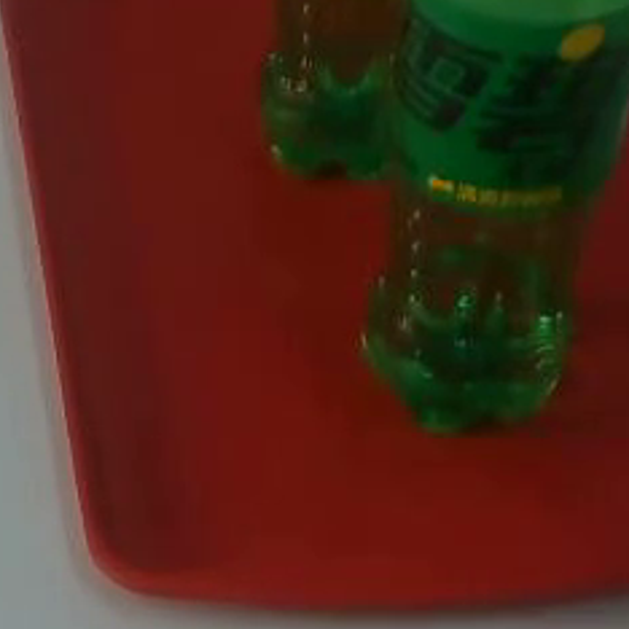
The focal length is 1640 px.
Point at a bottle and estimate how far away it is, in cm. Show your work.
Location: (514, 141)
Endpoints: (393, 95), (625, 122)
Size in pixels = sqrt((625 - 393)^2 + (122 - 95)^2) = 234 px
True size: about 5.9 cm
Distance from the camera = focal length * true size / size in pixels = 1640 * 5.9 / 234 = 41.4 cm
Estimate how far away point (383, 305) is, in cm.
50.1
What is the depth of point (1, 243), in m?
0.574
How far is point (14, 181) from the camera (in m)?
0.595
